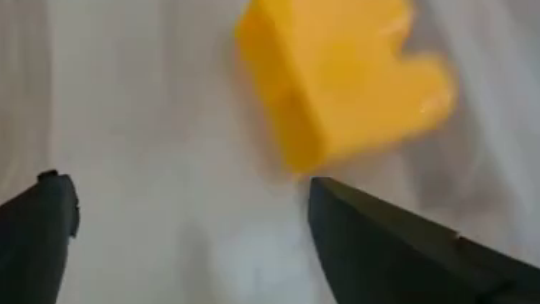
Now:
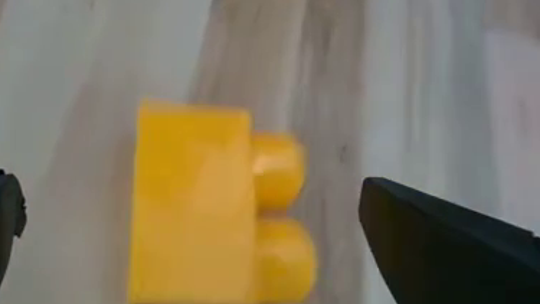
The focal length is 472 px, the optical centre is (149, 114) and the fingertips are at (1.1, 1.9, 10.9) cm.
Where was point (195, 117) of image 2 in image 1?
out of view
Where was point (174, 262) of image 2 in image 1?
[353, 113]
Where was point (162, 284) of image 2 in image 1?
[350, 135]
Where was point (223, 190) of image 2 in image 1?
[365, 40]
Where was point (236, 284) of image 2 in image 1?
[409, 115]
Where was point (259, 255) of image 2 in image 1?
[414, 85]
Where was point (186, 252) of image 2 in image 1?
[358, 102]
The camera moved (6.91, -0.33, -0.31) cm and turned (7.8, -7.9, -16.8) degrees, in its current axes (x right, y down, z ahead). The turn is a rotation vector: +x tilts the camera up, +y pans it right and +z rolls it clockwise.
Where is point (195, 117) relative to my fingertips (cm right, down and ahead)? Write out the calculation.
Match in image 1: out of view, so can't triangulate
Depth ≈ 16.0 cm
Right of the camera = (x - centre x) · depth / focal length = (195 - 149) · 16.0 / 472 = 1.6 cm
Down from the camera = (y - centre y) · depth / focal length = (117 - 114) · 16.0 / 472 = 0.1 cm
From the fingertips = (right, down, depth) - fingertips = (1.6, 0.1, 16.0) - (1.1, 1.9, 10.9) = (0.5, -1.8, 5.1) cm
Would the fingertips close on that exact spot? no
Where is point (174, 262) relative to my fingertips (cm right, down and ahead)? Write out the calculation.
Match in image 1: (353, 113)
Lens distortion: small
Corrected for the turn = (353, 113) rotated by (-7.8, 7.9, 16.8) degrees = (420, 254)
Parallax in x = 420 - 174 = 246 px
Pixels from centre = 420 - 149 = 271 px
Depth = (focal length · move right - pixels from centre · move ahead) / parallax = (472 · 6.91 - 271 · (-0.31)) / 246 = (3261.52 - (-84.01)) / 246 = 3345.53 / 246 = 13.6 cm
Right of the camera = (x - centre x) · depth / focal length = (174 - 149) · 13.6 / 472 = 0.7 cm
Down from the camera = (y - centre y) · depth / focal length = (262 - 114) · 13.6 / 472 = 4.3 cm
From the fingertips = (right, down, depth) - fingertips = (0.7, 4.3, 13.6) - (1.1, 1.9, 10.9) = (-0.4, 2.4, 2.7) cm
Would the fingertips close on that exact spot? no
